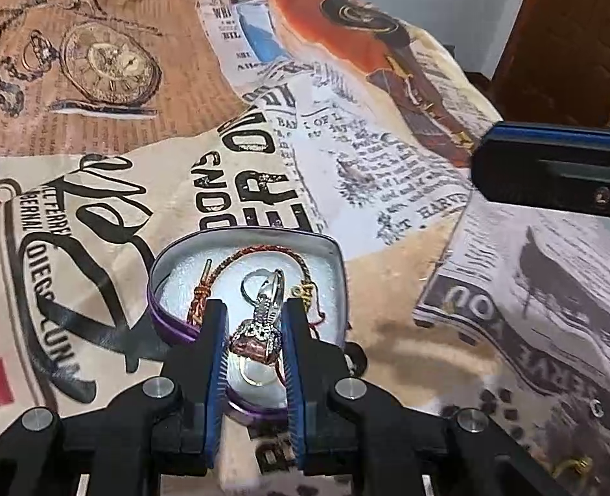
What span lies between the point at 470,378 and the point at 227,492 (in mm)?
123

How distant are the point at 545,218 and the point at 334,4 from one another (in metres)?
0.50

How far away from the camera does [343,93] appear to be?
1.253 feet

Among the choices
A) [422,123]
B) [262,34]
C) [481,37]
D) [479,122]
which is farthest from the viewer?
[481,37]

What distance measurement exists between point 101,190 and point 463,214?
0.26 m

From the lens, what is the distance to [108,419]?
0.07 metres

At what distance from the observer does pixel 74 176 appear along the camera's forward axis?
0.27 meters

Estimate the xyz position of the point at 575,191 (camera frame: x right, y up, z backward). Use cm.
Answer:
(6.7, 1.2, -8.0)

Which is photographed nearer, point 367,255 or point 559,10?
point 367,255

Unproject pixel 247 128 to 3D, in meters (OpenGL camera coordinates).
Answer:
(-0.044, 0.093, -0.298)

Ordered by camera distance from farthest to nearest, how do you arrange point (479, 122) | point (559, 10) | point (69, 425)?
point (559, 10) → point (479, 122) → point (69, 425)

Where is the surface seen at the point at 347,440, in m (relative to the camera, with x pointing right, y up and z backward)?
(0.009, -0.039, -0.073)

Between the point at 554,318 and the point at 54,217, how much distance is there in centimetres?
33.0

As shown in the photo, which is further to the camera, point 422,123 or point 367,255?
point 422,123

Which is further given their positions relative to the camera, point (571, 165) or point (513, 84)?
point (513, 84)

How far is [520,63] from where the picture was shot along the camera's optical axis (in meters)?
1.73

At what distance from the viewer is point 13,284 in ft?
0.56

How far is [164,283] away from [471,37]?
2.18 m

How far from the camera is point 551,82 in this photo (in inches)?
62.71

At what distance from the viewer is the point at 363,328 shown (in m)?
0.22

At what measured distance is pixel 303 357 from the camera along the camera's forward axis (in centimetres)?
9.6

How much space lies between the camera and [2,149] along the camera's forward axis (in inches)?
11.65

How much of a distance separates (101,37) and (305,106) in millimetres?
276
